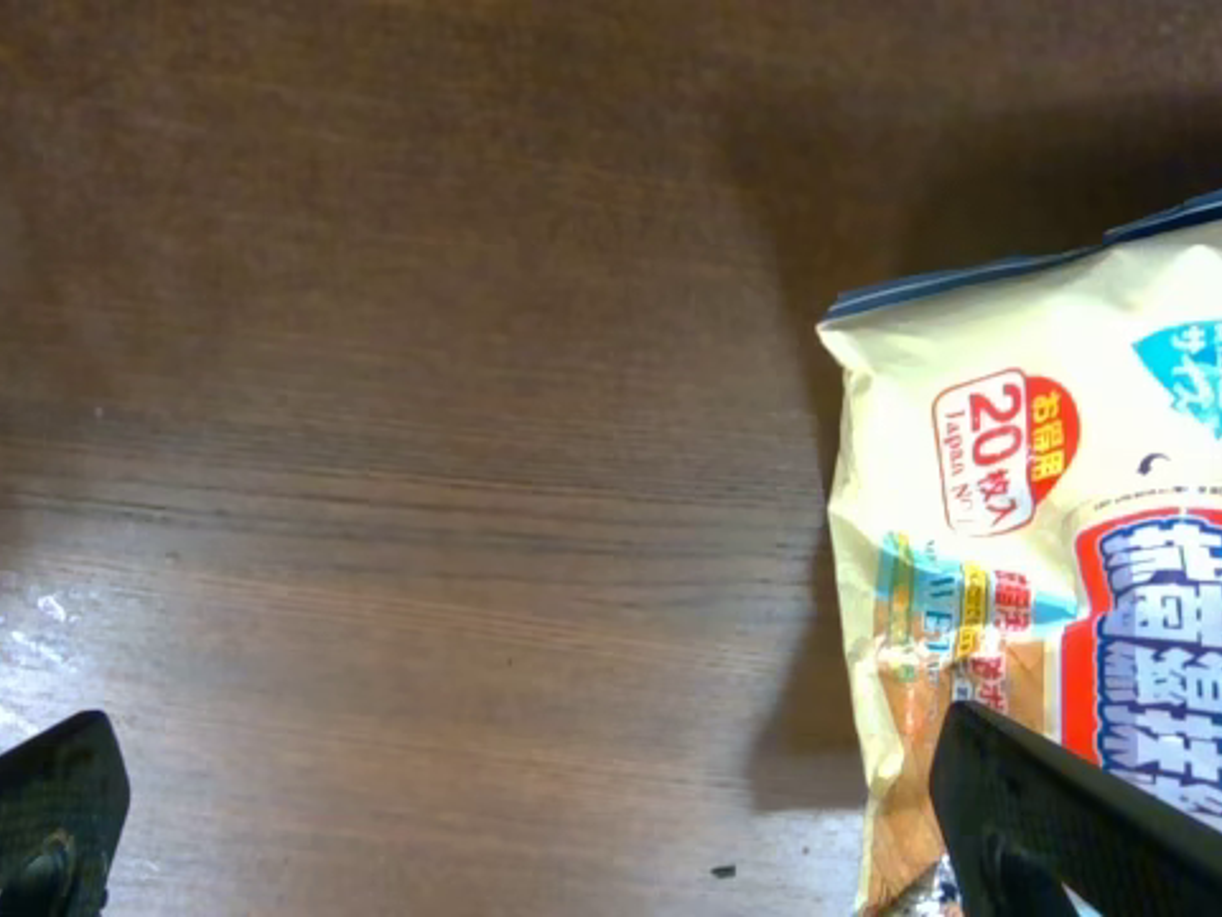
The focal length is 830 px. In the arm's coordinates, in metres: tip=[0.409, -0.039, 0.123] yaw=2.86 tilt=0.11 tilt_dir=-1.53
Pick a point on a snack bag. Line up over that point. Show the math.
Snack bag: at (1088, 508)
Where the gripper would land: (550, 416)
Error right in the picture ≈ 0.127 m
Error up in the picture ≈ -0.010 m
Picture right, in the arm's axes = (cos(yaw), sin(yaw)) = (cos(2.86), sin(2.86)) = (-0.961, 0.278)
Picture up, in the arm's axes = (-sin(yaw), cos(yaw)) = (-0.278, -0.961)
Move = error right × picture right + error up × picture up = 0.127 × (-0.961, 0.278) + (-0.010) × (-0.278, -0.961) = (-0.119, 0.045) m
New position = tip + move = (0.409, -0.039) + (-0.119, 0.045) = (0.290, 0.006) m
Length of the move = √((-0.119)² + 0.045²) = 0.127 m
Already lined up (within 0.02 m)? 0.127 ≥ 0.02, so no
